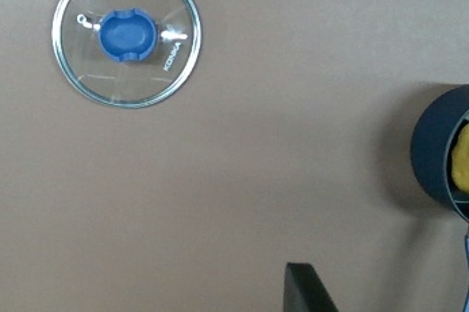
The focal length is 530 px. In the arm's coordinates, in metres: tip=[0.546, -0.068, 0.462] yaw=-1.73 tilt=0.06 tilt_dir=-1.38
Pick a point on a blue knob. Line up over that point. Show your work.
Blue knob: at (127, 31)
Where the gripper would land: (133, 121)
Offset right in the image ~ -0.004 m
Offset up in the image ~ 0.105 m
Image right, in the arm's axes = (cos(yaw), sin(yaw)) = (cos(-1.73), sin(-1.73)) = (-0.159, -0.987)
Image up, in the arm's axes = (-sin(yaw), cos(yaw)) = (0.987, -0.159)
Move = offset right * image right + offset up * image up = -0.004 * (-0.159, -0.987) + 0.105 * (0.987, -0.159) = (0.104, -0.013) m
Target = tip + move = (0.546, -0.068) + (0.104, -0.013) = (0.650, -0.081) m
Length of the move = sqrt(0.104**2 + (-0.013)**2) = 0.105 m
Lined up to begin with (within 0.02 m)? 0.105 >= 0.02, so no
